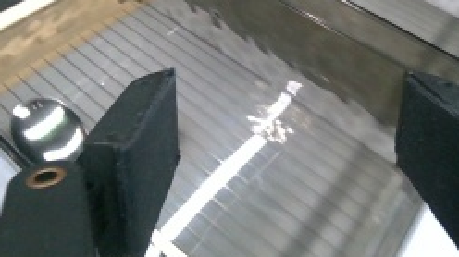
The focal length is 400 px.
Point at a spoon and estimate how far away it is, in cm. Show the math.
Location: (47, 128)
Opposite edges: (12, 130), (82, 130)
Size in pixels = 82 - 12 = 70 px
Actual size ≈ 3.7 cm
Depth = focal length * actual size / size in pixels = 400 * 3.7 / 70 = 21.1 cm
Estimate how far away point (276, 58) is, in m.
0.28
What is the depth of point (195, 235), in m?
0.21
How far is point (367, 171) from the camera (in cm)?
24.7
